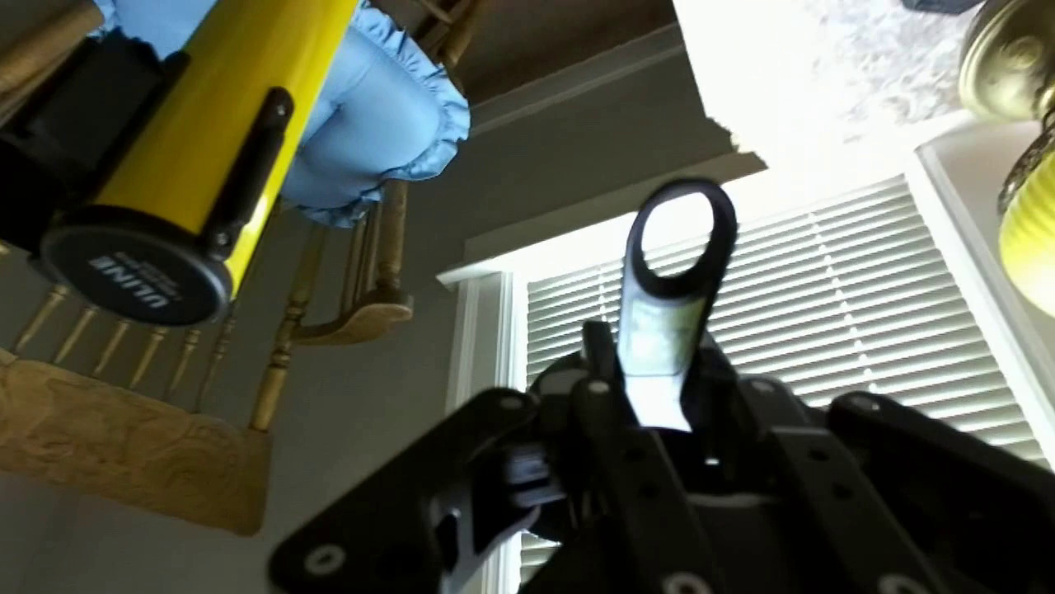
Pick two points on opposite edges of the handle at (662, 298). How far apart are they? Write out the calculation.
Real size ≈ 2.0 cm
Opposite edges: (621, 288), (710, 311)
Size in the image = √((710 - 621)² + (311 - 288)²) = 92 px
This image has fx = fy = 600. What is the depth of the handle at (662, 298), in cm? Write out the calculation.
Distance = focal length · real size / size in the image = 600 · 2.0 / 92 = 13.0 cm
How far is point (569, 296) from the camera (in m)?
0.98
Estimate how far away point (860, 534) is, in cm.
7.8
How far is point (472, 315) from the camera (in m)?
1.00
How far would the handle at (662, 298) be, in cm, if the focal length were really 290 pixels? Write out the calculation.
Distance = focal length · real size / size in the image = 290 · 2.0 / 92 = 6.3 cm
